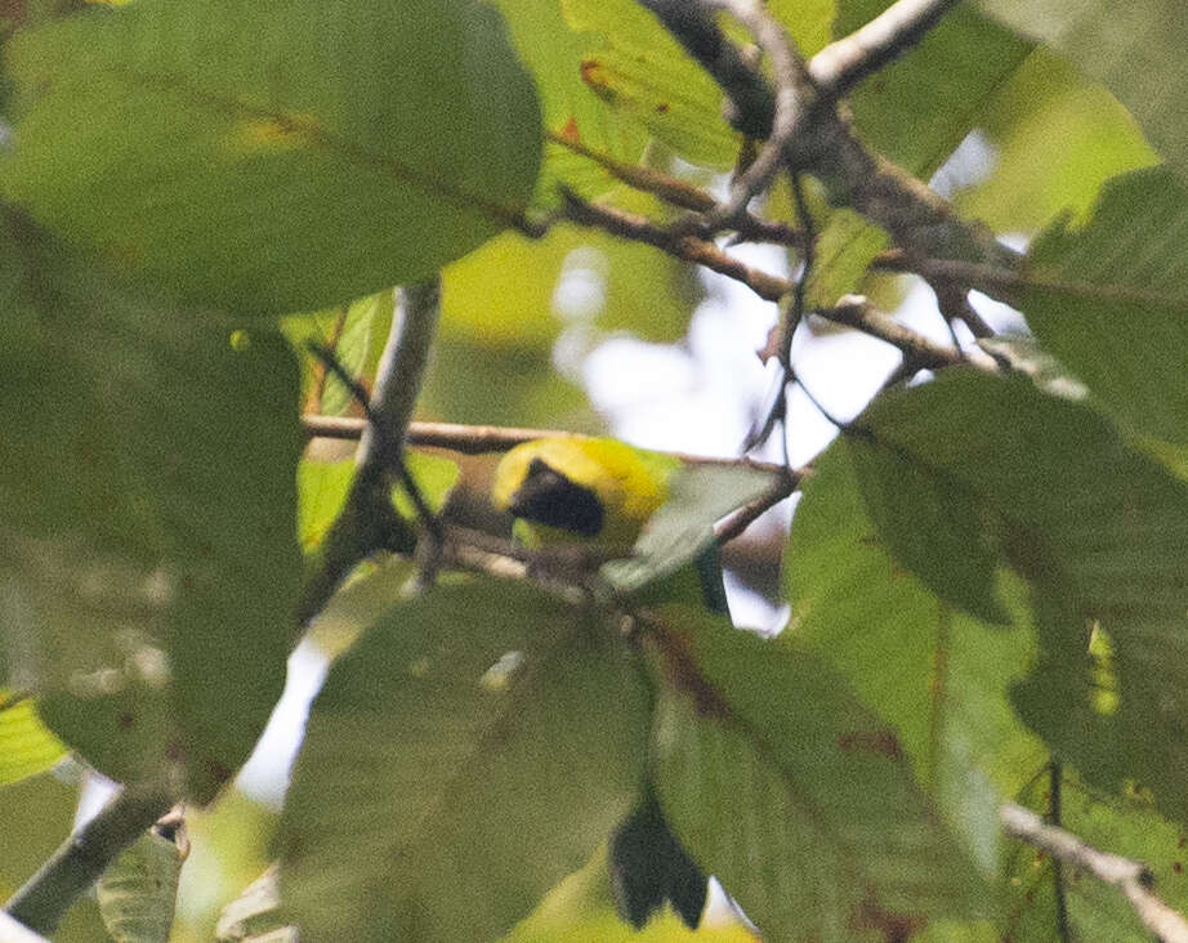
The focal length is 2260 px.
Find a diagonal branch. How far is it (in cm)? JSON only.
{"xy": [376, 455], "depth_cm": 63.4}
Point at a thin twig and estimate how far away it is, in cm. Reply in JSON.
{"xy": [491, 439], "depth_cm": 78.5}
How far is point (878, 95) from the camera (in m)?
0.641
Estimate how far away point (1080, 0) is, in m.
0.545
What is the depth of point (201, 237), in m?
0.558
